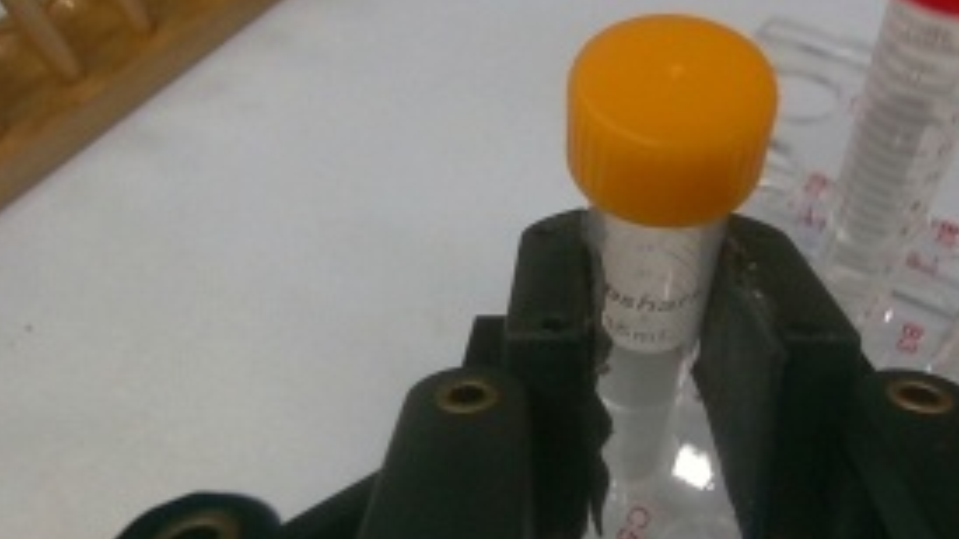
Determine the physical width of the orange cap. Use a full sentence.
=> The span of the orange cap from edge to edge is 1.6 centimeters.
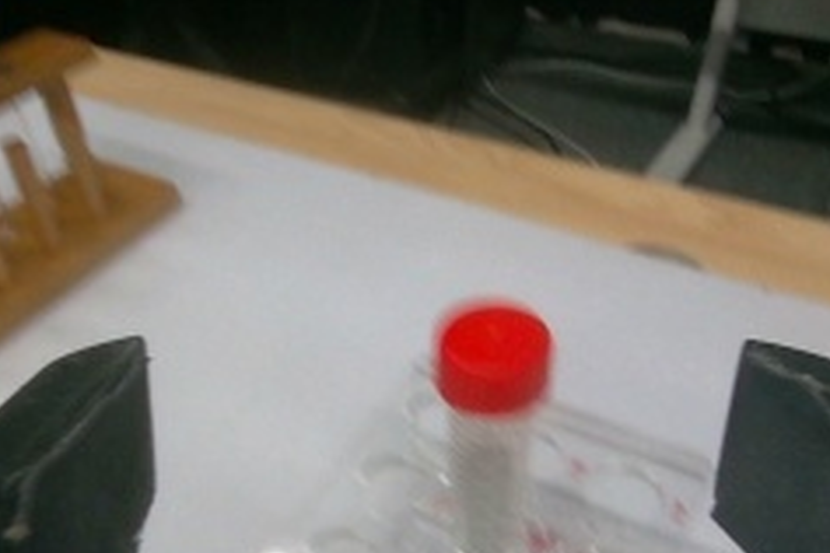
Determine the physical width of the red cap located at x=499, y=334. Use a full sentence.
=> The span of the red cap located at x=499, y=334 from edge to edge is 1.8 centimeters.
